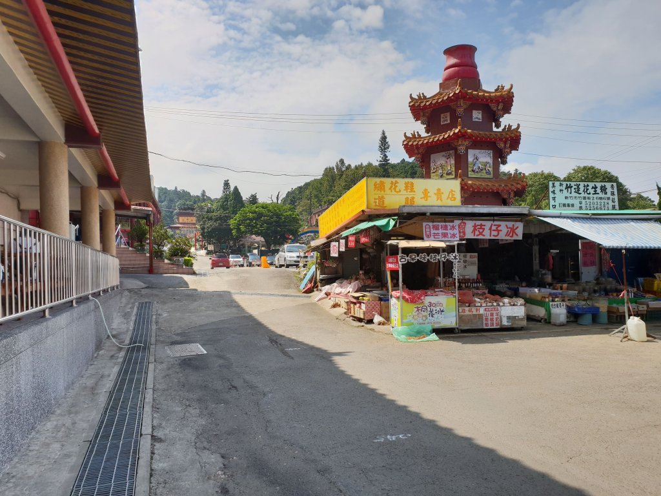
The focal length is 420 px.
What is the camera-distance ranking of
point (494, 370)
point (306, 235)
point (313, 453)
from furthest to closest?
point (306, 235) → point (494, 370) → point (313, 453)

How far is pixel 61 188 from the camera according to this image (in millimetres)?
9000

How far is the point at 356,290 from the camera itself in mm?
14188

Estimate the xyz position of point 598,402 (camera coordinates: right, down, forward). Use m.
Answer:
(3.55, 2.04, 5.59)

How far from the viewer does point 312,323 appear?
41.2 ft

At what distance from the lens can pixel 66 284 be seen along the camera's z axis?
21.6ft

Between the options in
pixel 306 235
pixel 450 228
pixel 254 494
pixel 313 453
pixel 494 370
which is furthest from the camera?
pixel 306 235

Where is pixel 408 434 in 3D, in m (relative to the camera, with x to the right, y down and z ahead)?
(0.85, 2.05, 4.62)

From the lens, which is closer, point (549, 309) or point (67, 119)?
point (67, 119)

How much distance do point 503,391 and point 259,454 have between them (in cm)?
373

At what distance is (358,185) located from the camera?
13.1m

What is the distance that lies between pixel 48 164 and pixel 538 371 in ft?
33.6

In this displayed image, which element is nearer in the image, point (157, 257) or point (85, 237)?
point (85, 237)

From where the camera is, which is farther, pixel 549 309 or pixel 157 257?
pixel 157 257

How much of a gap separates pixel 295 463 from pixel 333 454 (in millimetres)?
401

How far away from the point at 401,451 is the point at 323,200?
74.4 metres

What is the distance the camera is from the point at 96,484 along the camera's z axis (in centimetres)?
362

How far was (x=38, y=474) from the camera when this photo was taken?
3.71 m

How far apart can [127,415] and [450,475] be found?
385 cm

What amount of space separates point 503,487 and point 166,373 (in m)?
5.62

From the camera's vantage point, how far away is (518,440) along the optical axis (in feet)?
14.6

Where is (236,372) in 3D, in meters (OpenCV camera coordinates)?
(-1.62, 2.16, 7.27)

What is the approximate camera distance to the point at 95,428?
477 cm
